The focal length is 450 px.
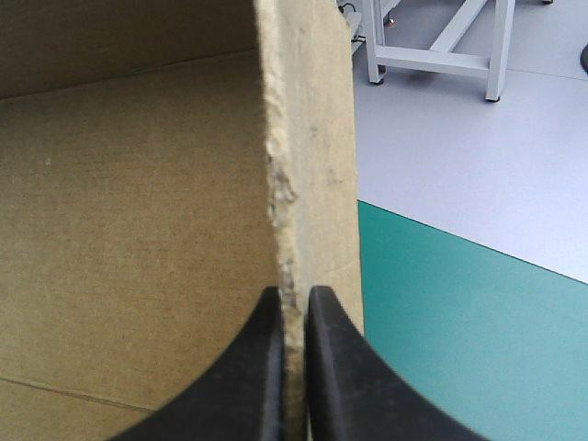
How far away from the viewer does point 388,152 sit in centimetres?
213.0

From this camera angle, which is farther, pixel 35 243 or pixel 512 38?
pixel 512 38

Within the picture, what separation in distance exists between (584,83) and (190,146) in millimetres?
2482

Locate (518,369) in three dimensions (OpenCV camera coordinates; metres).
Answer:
(0.233, 0.176, 0.473)

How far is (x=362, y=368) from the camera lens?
3.15 inches

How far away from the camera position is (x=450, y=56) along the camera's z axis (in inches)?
92.56

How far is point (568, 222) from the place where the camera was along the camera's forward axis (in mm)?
1648

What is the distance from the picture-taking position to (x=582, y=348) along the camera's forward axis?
0.47 meters

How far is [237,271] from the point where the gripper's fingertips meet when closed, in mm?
112

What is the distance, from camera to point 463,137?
6.861ft

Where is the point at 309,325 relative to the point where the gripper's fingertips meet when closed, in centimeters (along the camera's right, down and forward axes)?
(0.2, -0.4, -2.1)

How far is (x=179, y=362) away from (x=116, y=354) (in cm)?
4.2

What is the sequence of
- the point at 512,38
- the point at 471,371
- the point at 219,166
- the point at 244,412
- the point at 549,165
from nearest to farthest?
the point at 244,412 < the point at 219,166 < the point at 471,371 < the point at 549,165 < the point at 512,38

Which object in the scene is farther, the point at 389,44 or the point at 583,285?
the point at 389,44

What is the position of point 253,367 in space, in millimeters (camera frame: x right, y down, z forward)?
(-7, 29, 80)

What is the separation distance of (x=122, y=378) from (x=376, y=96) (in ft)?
7.80

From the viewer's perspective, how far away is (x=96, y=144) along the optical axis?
26.0cm

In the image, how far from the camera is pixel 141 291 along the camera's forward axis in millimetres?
252

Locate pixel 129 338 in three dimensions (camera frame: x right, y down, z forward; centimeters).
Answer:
(-9.1, 7.8, 25.4)

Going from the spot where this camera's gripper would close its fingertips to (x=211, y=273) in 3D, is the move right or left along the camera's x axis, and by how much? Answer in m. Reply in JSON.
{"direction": "left", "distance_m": 0.044}

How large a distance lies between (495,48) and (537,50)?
1.744ft

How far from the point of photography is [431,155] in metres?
2.05

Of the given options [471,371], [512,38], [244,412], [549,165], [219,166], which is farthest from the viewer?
[512,38]

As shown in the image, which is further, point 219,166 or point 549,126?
point 549,126

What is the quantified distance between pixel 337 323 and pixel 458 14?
9.766 feet

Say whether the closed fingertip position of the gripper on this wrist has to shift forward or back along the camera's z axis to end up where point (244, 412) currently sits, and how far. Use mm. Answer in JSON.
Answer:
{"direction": "back", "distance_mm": 57}

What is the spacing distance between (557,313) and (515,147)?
1655 mm
